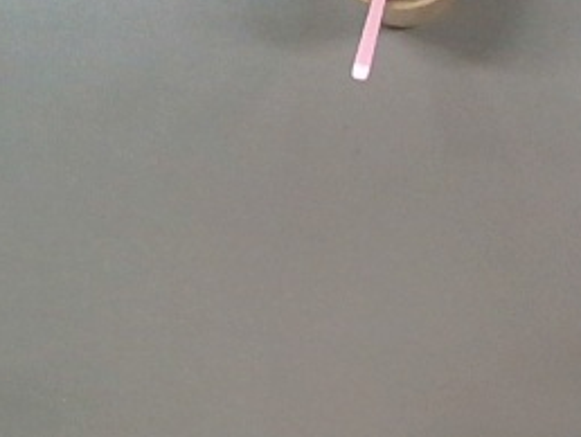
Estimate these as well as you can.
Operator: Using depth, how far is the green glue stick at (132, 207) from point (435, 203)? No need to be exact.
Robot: I don't see a green glue stick.
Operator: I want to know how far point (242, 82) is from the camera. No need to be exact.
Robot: 613 mm
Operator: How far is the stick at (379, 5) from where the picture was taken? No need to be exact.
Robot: 469 mm
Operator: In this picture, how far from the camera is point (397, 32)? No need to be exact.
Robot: 593 mm
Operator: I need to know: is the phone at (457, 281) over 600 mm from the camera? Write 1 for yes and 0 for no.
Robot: I can't spot any phone.
